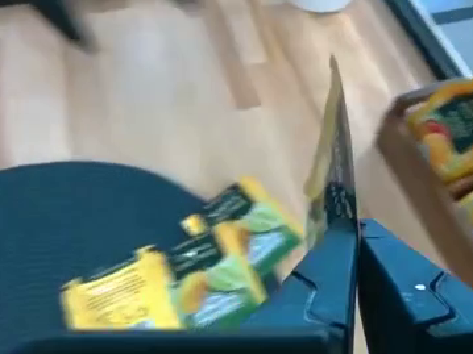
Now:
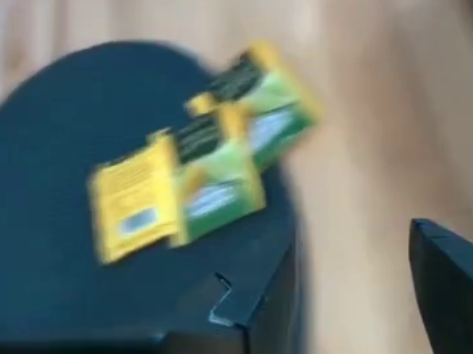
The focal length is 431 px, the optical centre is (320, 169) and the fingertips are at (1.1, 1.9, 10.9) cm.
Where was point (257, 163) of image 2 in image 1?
[259, 274]
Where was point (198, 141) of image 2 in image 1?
[196, 256]
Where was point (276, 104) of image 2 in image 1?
[268, 226]
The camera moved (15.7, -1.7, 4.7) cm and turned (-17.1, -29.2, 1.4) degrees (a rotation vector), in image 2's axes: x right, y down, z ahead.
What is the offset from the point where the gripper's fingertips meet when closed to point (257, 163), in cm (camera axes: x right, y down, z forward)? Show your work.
In image 1: (259, 274)
Lens distortion: small
Without the rotation = (259, 274) rotated by (17.1, 29.2, -1.4) degrees = (488, 142)
Disparity in x = 488 − 257 = 231 px
Pixels from centre = 488 − 320 = 168 px
Depth = (focal length × move right − pixels from centre × move ahead) ÷ disparity = (431 × 15.7 − 168 × 4.7) ÷ 231 = (6766.7 − 789.6) ÷ 231 = 5977.1 ÷ 231 = 25.9 cm
Right of the camera = (x − centre x) × depth ÷ focal length = (257 − 320) × 25.9 ÷ 431 = -3.8 cm
Down from the camera = (y − centre y) × depth ÷ focal length = (163 − 169) × 25.9 ÷ 431 = -0.4 cm
Offset = (right, down, depth) − fingertips = (-3.8, -0.4, 25.9) − (1.1, 1.9, 10.9) = (-4.9, -2.3, 15.0) cm
Between the fingers? no
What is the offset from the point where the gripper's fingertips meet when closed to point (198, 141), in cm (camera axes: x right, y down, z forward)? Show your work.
In image 1: (196, 256)
Lens distortion: small
Without the rotation = (196, 256) rotated by (17.1, 29.2, -1.4) degrees = (423, 123)
Disparity in x = 423 − 198 = 225 px
Pixels from centre = 423 − 320 = 103 px
Depth = (focal length × move right − pixels from centre × move ahead) ÷ disparity = (431 × 15.7 − 103 × 4.7) ÷ 225 = (6766.7 − 484.1) ÷ 225 = 6282.6 ÷ 225 = 27.9 cm
Right of the camera = (x − centre x) × depth ÷ focal length = (198 − 320) × 27.9 ÷ 431 = -7.9 cm
Down from the camera = (y − centre y) × depth ÷ focal length = (141 − 169) × 27.9 ÷ 431 = -1.8 cm
Offset = (right, down, depth) − fingertips = (-7.9, -1.8, 27.9) − (1.1, 1.9, 10.9) = (-9.0, -3.7, 17.0) cm
Between the fingers? no
